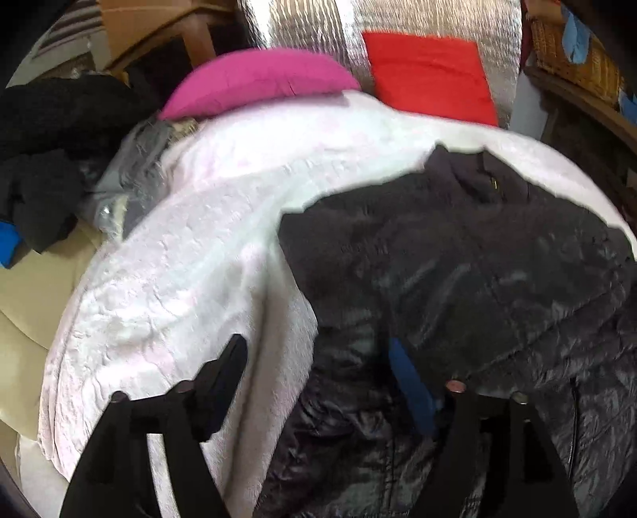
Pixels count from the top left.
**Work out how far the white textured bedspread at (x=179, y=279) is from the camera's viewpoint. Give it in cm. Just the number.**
26.4

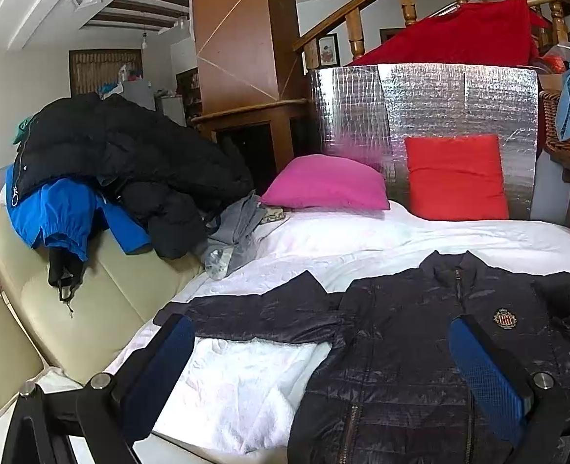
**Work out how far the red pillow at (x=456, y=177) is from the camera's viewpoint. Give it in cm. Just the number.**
97.9

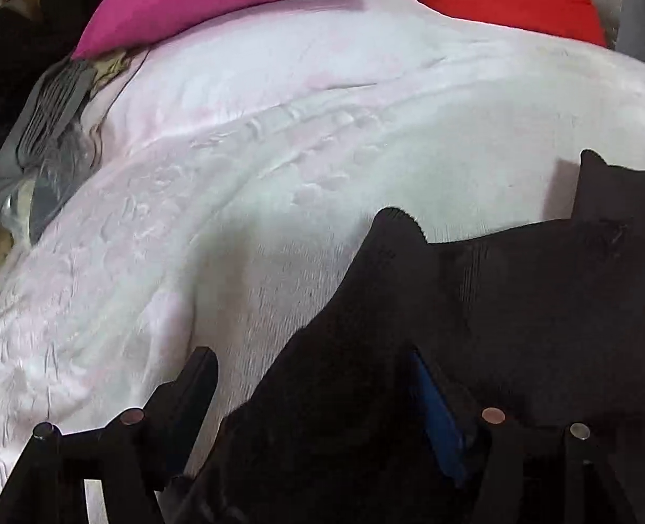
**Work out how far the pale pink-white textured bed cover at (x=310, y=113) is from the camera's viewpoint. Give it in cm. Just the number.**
25.4

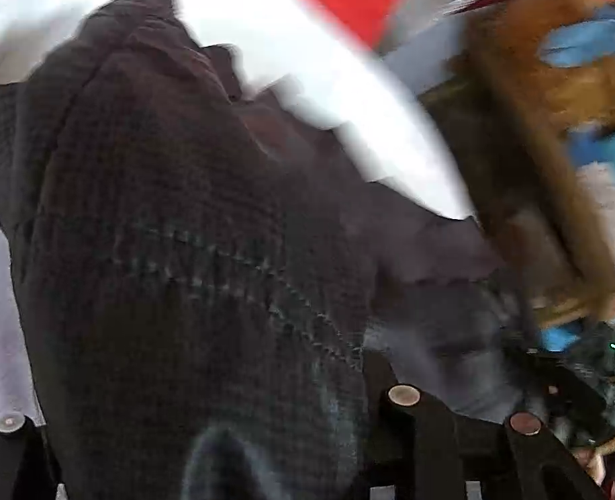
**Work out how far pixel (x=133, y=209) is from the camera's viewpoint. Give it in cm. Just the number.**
7.8

